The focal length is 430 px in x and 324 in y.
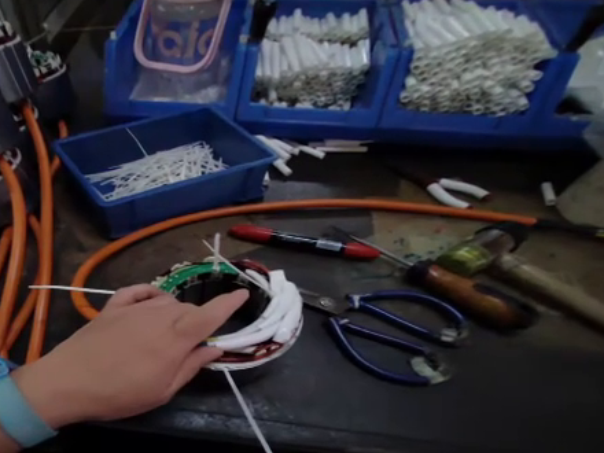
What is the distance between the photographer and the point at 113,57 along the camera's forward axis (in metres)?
0.527

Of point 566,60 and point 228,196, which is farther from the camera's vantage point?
point 566,60

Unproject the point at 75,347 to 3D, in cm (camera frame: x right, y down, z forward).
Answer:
(-12.4, 8.7, 21.1)

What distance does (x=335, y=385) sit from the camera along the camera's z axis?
0.343 meters

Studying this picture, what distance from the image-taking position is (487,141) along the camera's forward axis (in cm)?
60.7

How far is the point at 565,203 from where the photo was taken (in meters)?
0.574

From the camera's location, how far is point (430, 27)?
0.609 meters

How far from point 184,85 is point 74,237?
311 millimetres

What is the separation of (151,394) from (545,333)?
13.90 inches

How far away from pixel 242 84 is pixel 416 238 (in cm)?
29.5

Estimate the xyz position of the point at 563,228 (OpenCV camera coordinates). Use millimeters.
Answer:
(246, 15, 553)

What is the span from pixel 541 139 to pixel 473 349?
0.339 m

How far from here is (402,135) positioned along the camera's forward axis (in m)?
0.602

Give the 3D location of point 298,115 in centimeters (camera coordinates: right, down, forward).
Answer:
(-1.4, -16.1, 57.4)

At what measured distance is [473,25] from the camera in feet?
1.905

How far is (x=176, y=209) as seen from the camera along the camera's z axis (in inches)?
17.22

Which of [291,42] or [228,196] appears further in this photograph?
[291,42]

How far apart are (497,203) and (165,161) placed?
36.7 centimetres

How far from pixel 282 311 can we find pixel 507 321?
0.213 meters

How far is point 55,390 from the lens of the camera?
0.187 metres

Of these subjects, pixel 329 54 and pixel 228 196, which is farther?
pixel 329 54
